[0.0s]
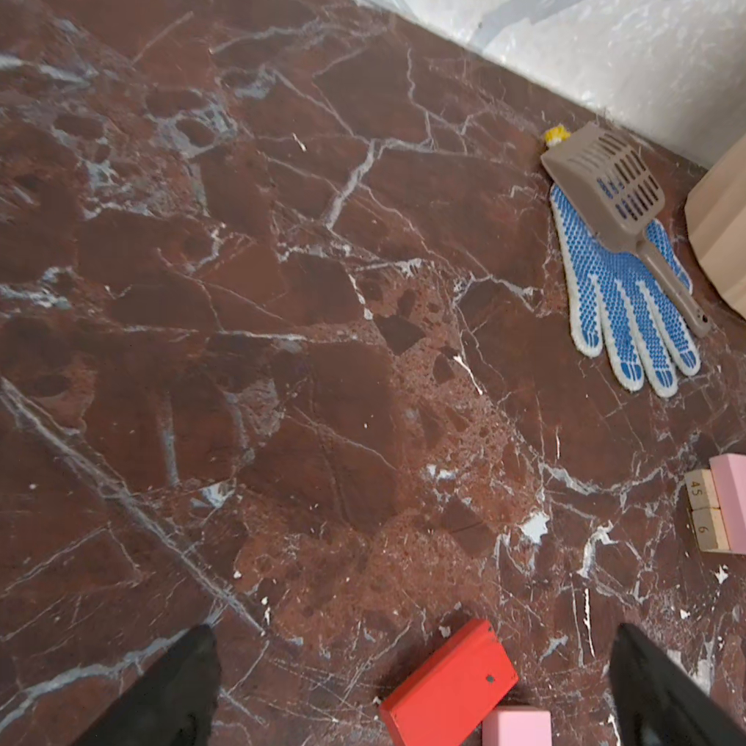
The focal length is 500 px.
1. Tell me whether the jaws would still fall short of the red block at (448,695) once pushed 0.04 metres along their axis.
Yep.
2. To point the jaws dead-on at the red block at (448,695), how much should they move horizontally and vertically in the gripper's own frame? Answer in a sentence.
Move the gripper 0.017 metres to the right and 0.128 metres down.
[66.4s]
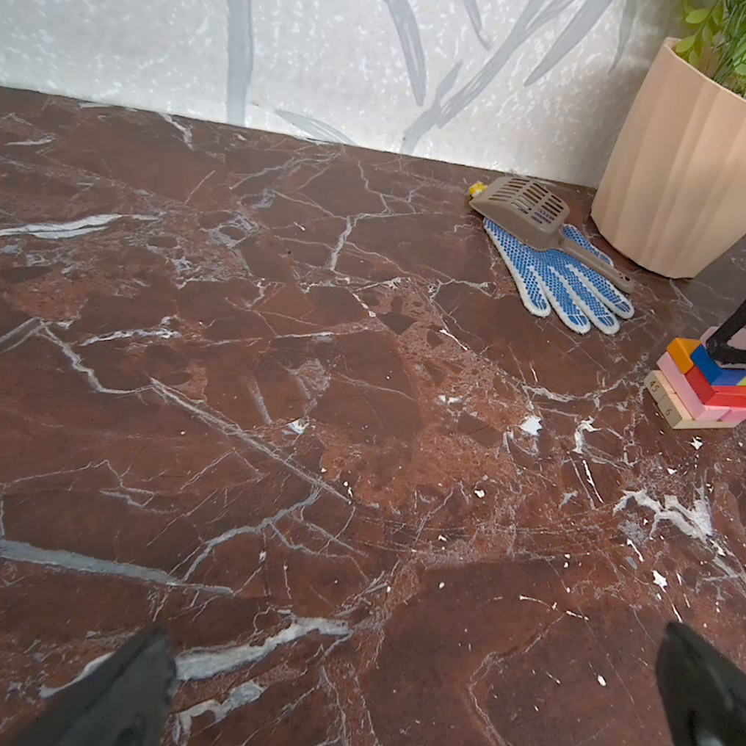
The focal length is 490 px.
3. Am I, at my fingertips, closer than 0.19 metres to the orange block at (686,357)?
Nope.
